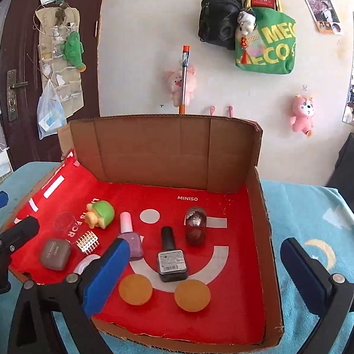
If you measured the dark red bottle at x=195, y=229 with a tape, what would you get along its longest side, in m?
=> Approximately 0.055 metres.
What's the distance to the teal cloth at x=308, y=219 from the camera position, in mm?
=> Approximately 294 millimetres.
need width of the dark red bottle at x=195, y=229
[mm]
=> Approximately 27 millimetres.
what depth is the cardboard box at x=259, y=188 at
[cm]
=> Approximately 21.9 centimetres.
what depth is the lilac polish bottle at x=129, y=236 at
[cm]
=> Approximately 21.5 centimetres.
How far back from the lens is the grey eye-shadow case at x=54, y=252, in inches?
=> Approximately 6.8 inches.
